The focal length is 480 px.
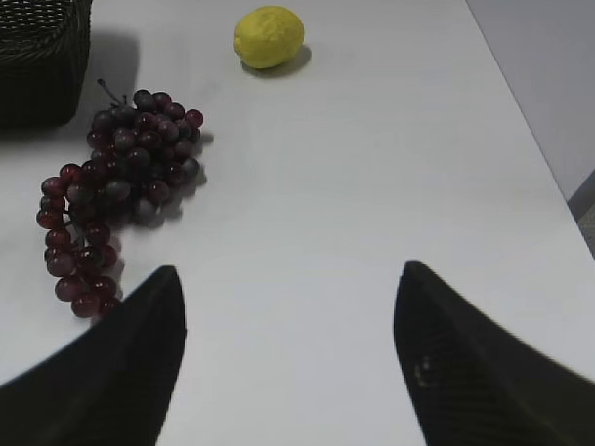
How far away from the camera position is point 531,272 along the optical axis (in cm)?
34.8

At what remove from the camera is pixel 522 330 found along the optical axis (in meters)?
0.324

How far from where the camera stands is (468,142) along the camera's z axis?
0.424 m

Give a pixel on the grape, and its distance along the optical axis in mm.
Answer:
(121, 195), 360 mm

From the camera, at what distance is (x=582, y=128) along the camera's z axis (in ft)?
1.247

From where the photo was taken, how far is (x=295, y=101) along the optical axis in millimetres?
460

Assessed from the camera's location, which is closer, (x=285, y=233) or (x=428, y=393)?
(x=428, y=393)

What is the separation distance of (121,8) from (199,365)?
0.446m

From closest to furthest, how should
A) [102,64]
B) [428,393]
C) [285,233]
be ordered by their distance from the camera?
[428,393]
[285,233]
[102,64]

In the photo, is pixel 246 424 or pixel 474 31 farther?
pixel 474 31

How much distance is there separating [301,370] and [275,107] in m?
0.252

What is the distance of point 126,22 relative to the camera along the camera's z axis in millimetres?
541

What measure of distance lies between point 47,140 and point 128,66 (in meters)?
0.117

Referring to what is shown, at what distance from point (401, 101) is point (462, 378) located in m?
0.407

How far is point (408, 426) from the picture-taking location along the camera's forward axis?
289mm

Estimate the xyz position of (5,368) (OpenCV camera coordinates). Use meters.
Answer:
(-0.188, 0.094, 0.315)

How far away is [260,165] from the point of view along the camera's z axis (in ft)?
1.354

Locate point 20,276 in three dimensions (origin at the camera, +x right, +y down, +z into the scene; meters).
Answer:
(-0.202, 0.039, 0.355)
